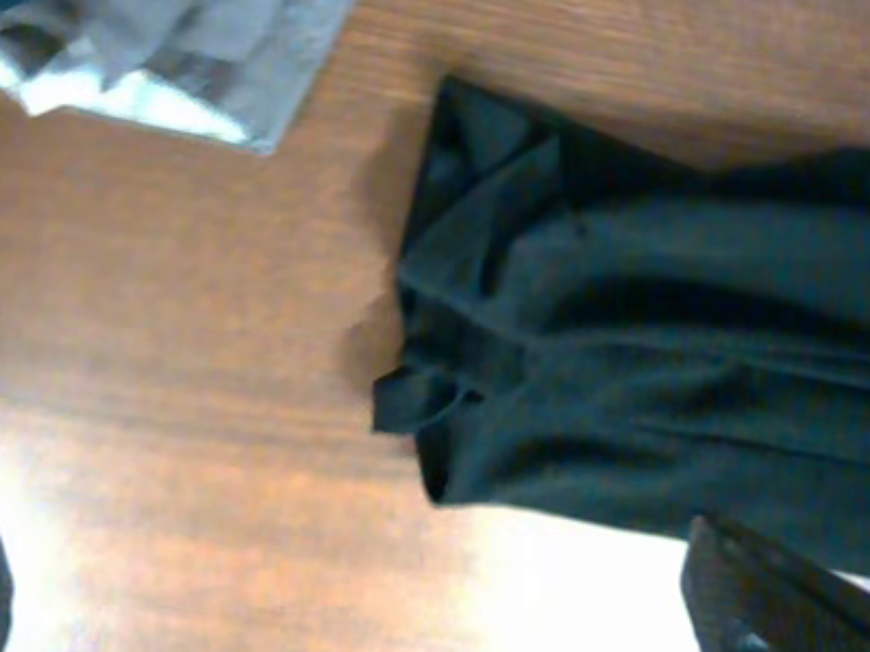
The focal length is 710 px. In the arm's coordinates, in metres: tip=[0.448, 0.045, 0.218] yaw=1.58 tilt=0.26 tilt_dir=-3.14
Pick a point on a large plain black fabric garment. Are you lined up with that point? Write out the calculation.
Large plain black fabric garment: at (738, 344)
Spot straight below the gripper: (348, 277)
Gap right in the image ≈ 0.167 m
Gap up in the image ≈ -0.023 m
Image right, in the arm's axes = (cos(yaw), sin(yaw)) = (cos(1.58), sin(1.58)) = (-0.009, 1.000)
Image up, in the arm's axes = (-sin(yaw), cos(yaw)) = (-1.000, -0.009)
Move = gap right · image right + gap up · image up = 0.167 · (-0.009, 1.000) + (-0.023) · (-1.000, -0.009) = (0.021, 0.167) m
New position = tip + move = (0.448, 0.045) + (0.021, 0.167) = (0.469, 0.212) m
Distance to move = √(0.021² + 0.167²) = 0.168 m
Lined up (within 0.02 m)? 0.168 ≥ 0.02, so no
